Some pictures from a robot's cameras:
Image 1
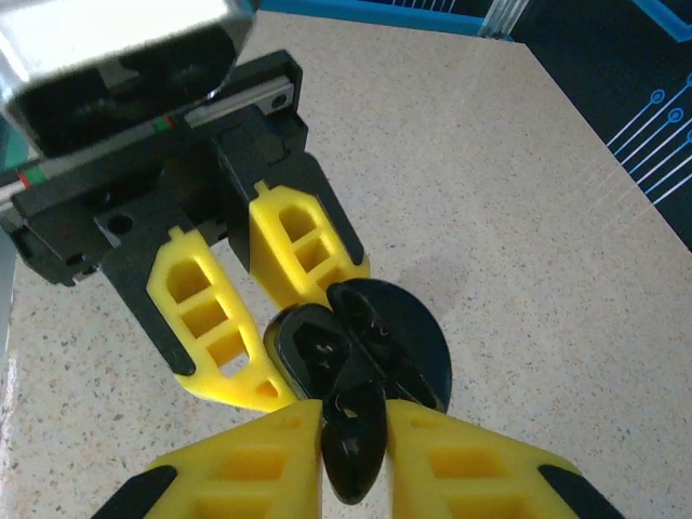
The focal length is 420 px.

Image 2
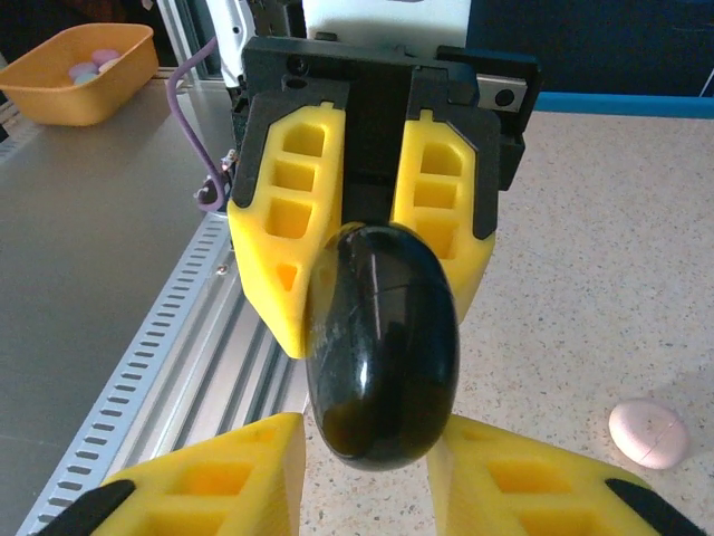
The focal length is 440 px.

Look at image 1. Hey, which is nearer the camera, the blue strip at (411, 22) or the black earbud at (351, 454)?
The black earbud
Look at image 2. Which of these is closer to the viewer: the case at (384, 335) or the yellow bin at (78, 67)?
The case
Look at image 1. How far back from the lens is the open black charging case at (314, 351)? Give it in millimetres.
116 mm
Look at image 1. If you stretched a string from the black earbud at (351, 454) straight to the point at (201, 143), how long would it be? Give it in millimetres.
92 mm
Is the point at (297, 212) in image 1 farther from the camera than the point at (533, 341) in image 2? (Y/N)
N
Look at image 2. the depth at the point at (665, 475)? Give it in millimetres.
301 mm
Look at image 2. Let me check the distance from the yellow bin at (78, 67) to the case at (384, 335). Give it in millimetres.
912 mm
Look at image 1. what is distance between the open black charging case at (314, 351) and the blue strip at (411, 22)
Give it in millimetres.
732 mm
